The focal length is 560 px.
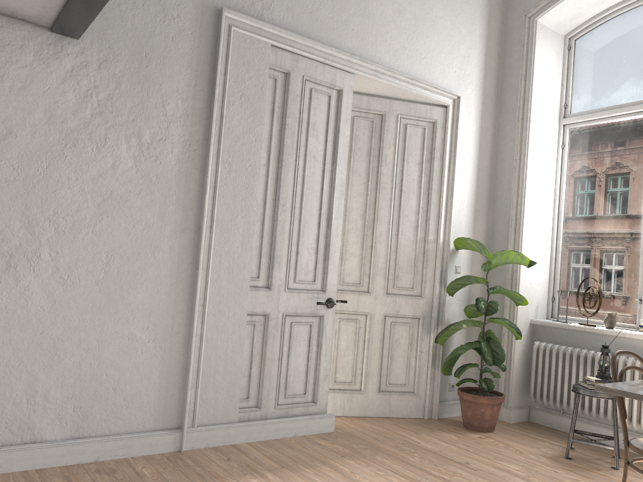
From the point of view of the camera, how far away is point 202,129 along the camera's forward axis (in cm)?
368

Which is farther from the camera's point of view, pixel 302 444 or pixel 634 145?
pixel 634 145

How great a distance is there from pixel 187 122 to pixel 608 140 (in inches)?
149

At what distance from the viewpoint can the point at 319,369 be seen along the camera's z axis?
14.0 ft

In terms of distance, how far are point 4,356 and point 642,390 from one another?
3.31 m

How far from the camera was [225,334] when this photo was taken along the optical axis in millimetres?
3795

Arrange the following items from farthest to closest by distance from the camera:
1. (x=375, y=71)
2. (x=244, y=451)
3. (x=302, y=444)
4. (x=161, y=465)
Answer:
(x=375, y=71) > (x=302, y=444) > (x=244, y=451) > (x=161, y=465)

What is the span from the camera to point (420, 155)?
502cm

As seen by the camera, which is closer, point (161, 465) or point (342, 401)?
point (161, 465)

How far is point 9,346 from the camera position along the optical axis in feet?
9.98

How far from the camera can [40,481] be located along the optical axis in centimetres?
295

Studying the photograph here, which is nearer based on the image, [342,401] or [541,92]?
[342,401]

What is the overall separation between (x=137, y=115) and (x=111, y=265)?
931 millimetres

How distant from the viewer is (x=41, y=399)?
10.3ft

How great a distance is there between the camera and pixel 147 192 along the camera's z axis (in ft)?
11.4

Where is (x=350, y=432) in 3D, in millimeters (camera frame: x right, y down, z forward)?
(226, 1450, 4316)

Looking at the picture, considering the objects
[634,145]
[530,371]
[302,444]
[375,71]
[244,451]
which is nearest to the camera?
[244,451]

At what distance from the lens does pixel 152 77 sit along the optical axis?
11.4 ft

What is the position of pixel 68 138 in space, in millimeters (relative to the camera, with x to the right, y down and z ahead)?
(-1455, -619, 3205)

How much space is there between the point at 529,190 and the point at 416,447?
2.59 m

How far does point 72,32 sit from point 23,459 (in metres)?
2.39

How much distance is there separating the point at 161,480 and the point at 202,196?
174cm

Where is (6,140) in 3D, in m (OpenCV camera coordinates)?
(-1.71, -0.57, 3.02)
